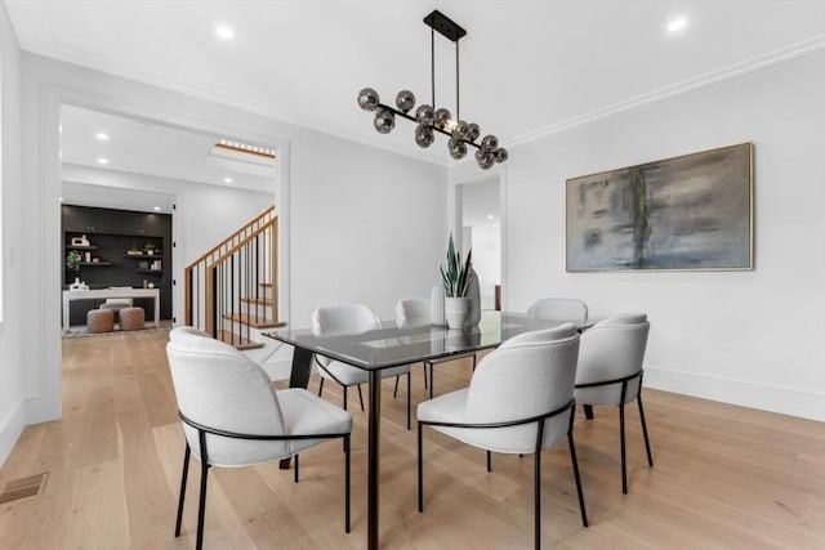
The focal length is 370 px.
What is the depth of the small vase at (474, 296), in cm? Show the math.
Edges: (472, 267), (475, 326)
Actual span ≈ 33.1 cm
Span in pixels = sqrt((475 - 472)^2 + (326 - 267)^2) = 59 px
Depth = focal length * actual span / span in pixels = 370 * 33.1 / 59 = 207.6 cm
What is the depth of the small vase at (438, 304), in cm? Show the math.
Edges: (436, 283), (438, 325)
Actual span ≈ 24.7 cm
Span in pixels = sqrt((438 - 436)^2 + (325 - 283)^2) = 42 px
Depth = focal length * actual span / span in pixels = 370 * 24.7 / 42 = 217.6 cm
